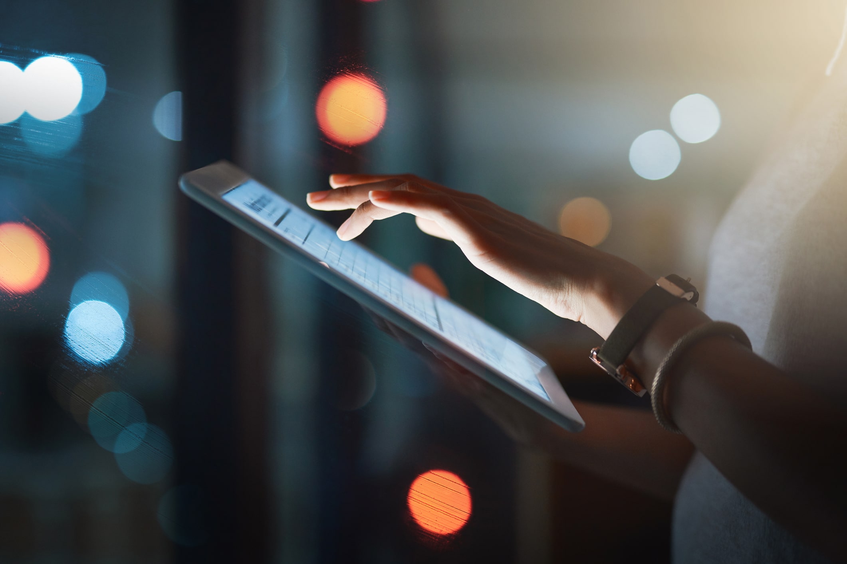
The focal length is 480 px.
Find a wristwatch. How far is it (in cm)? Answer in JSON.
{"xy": [639, 327], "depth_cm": 24.9}
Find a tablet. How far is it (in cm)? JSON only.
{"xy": [383, 289], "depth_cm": 24.5}
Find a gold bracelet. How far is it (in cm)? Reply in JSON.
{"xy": [675, 357], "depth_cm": 23.0}
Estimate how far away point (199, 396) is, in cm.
30.7
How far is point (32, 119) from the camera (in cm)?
27.7
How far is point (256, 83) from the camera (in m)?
0.319
